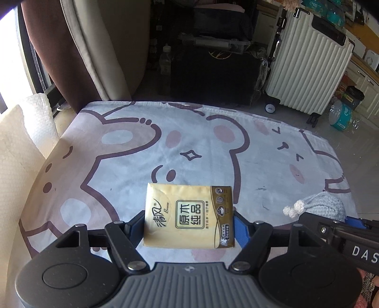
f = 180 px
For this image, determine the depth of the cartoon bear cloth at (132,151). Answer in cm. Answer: About 31.0 centimeters
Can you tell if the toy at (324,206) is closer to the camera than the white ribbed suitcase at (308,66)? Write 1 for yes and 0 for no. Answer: 1
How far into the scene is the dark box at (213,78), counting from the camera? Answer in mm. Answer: About 604 millimeters
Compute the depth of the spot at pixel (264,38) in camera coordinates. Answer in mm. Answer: About 796 millimeters
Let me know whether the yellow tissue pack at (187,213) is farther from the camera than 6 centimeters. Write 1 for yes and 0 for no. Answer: 1
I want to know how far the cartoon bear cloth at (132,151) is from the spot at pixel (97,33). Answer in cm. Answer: About 25.5 centimeters
